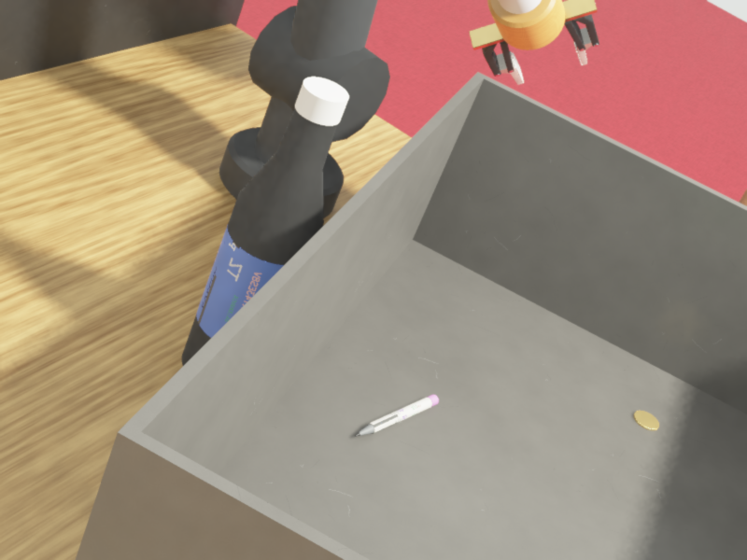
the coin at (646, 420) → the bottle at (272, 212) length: 40.0 centimetres
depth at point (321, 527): 84.7 centimetres
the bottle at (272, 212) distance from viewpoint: 85.1 centimetres
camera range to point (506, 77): 382.4 centimetres
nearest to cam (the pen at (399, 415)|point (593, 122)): the pen at (399, 415)
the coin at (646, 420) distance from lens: 108.0 centimetres
